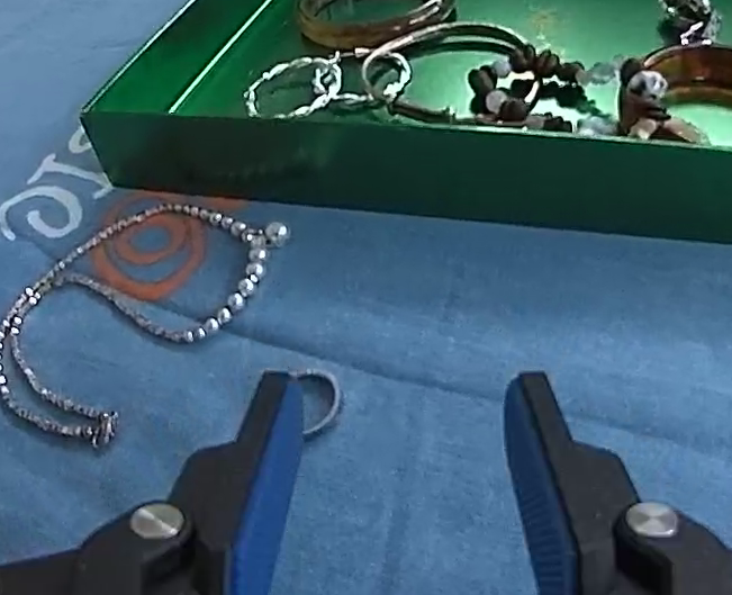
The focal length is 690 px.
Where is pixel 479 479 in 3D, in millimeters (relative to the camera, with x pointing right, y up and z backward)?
(26, -43, -156)

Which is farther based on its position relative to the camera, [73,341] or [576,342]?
[73,341]

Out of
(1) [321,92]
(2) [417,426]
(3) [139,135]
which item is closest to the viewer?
(2) [417,426]

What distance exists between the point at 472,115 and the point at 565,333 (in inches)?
3.93

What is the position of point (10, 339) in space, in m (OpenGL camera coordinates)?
(-0.122, -0.017, -0.216)

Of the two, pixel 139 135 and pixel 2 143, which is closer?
pixel 139 135

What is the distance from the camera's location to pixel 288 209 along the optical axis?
228 millimetres

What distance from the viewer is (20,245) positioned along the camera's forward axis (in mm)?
244

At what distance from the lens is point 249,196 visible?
0.767ft

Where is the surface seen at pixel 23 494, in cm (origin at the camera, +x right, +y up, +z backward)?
(-9.9, -6.0, -17.8)

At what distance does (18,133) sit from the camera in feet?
0.993

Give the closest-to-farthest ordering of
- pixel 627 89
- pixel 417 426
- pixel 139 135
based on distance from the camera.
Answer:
pixel 417 426, pixel 627 89, pixel 139 135

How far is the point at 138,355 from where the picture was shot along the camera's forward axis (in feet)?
0.659

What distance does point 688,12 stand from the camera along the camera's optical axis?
24.7 centimetres

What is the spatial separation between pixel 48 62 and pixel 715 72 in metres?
0.346

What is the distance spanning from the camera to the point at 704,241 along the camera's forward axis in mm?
187

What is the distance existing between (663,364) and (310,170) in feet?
0.398

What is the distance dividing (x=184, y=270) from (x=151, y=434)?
5.9 centimetres

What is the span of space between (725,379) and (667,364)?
0.016 metres

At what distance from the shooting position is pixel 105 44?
35.0 cm

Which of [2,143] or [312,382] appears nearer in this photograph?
[312,382]

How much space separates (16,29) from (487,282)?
1.285 ft

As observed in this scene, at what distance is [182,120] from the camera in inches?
8.55
